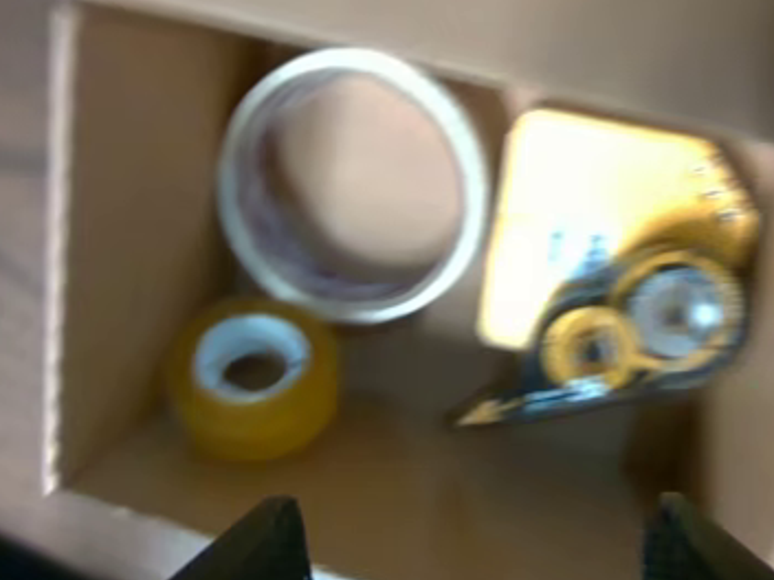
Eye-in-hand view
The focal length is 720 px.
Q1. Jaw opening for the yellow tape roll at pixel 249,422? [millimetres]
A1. 53 mm.

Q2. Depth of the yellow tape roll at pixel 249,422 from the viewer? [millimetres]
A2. 220 mm.

